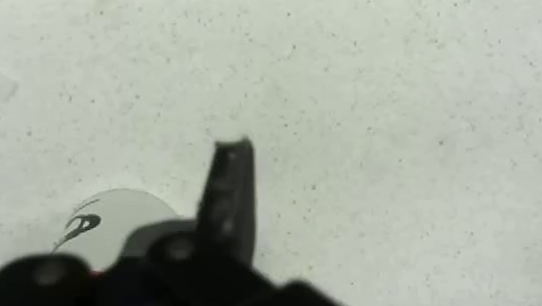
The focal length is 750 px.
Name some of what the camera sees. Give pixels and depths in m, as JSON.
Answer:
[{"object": "mug", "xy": [119, 217], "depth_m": 0.468}]

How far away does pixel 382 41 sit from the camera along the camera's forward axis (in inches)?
18.13

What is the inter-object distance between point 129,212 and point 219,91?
0.305ft

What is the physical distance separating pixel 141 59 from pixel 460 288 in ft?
0.881

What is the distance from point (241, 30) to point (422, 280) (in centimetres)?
21.6

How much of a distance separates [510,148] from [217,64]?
0.198 metres

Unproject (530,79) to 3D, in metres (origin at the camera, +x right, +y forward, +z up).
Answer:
(0.165, 0.469, 0.047)

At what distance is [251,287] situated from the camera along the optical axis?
104 mm

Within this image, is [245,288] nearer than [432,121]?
Yes

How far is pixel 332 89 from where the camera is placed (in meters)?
0.473

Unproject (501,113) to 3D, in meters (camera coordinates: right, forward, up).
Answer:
(0.149, 0.479, 0.026)

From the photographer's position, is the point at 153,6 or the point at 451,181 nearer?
the point at 153,6

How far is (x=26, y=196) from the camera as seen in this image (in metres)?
0.504

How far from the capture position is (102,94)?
0.476 m

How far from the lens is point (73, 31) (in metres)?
0.460

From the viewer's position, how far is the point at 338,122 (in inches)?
18.97

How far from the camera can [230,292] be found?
105 millimetres
